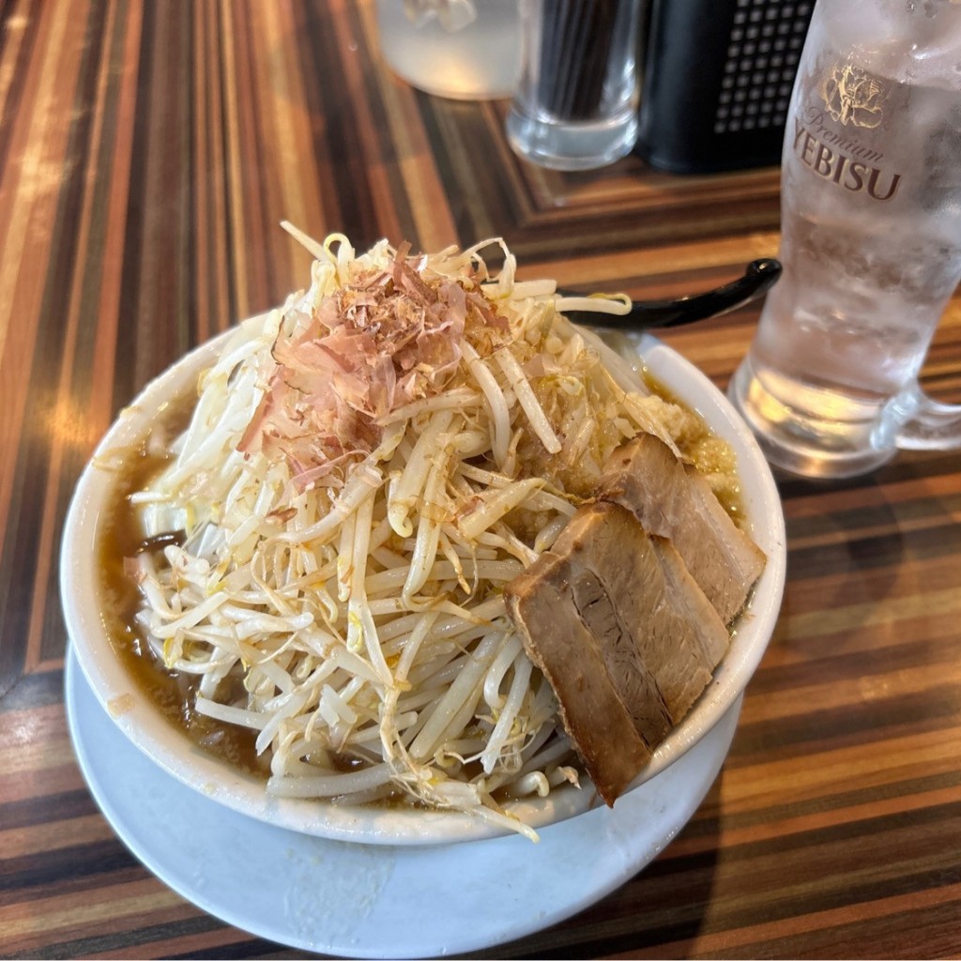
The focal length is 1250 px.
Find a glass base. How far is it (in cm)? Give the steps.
Location: (812, 431)
Opposite edges: (727, 394), (891, 457)
Size in the image = √((891 - 727)² + (457 - 394)²) = 176 px
Actual size ≈ 6.7 cm
Depth = focal length × actual size / size in the image = 1250 × 6.7 / 176 = 47.6 cm
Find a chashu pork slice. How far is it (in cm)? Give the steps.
Location: (617, 638)
Opposite edges: (594, 506), (632, 779)
Size in the image = √((632 - 594)² + (779 - 506)²) = 276 px
Actual size ≈ 7.4 cm
Depth = focal length × actual size / size in the image = 1250 × 7.4 / 276 = 33.5 cm
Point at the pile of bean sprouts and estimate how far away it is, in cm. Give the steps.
Location: (385, 547)
Opposite edges: (288, 797), (499, 244)
Size in the image = √((499 - 288)² + (797 - 244)²) = 592 px
Actual size ≈ 16.6 cm
Depth = focal length × actual size / size in the image = 1250 × 16.6 / 592 = 35.1 cm
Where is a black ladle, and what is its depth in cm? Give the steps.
Location: (686, 305)
Opposite edges: (565, 316), (776, 280)
Size in the image = √((776 - 565)² + (316 - 280)²) = 214 px
Actual size ≈ 7.7 cm
Depth = focal length × actual size / size in the image = 1250 × 7.7 / 214 = 45.0 cm
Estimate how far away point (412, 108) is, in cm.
64.6
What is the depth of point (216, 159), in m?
0.61
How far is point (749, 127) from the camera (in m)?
0.59
